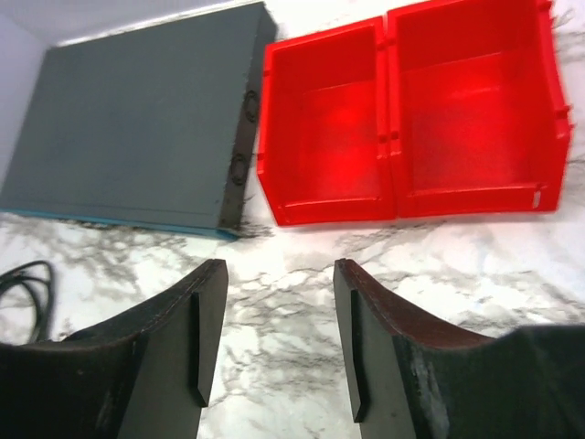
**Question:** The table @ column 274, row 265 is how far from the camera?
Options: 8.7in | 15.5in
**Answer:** 15.5in

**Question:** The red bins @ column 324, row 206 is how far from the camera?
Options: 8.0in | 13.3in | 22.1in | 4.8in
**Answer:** 13.3in

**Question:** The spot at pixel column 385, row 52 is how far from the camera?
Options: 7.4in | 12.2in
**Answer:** 12.2in

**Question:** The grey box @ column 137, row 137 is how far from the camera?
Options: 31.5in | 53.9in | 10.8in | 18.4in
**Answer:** 18.4in

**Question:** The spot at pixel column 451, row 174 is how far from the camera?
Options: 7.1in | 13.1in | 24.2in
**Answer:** 13.1in

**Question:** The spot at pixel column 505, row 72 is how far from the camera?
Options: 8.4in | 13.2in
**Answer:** 13.2in

